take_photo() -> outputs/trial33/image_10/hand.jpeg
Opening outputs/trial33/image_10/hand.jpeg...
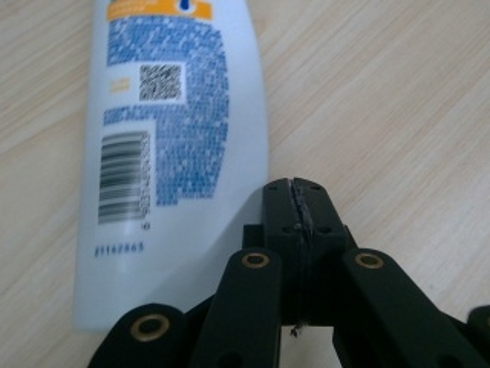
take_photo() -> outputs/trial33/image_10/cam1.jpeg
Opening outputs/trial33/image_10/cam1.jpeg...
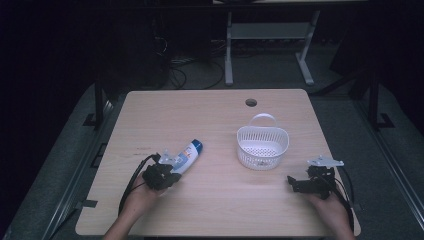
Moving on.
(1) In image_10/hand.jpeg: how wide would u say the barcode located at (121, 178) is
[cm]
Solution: 1.5 cm.
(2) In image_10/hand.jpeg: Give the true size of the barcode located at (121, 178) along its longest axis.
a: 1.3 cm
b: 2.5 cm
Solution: b
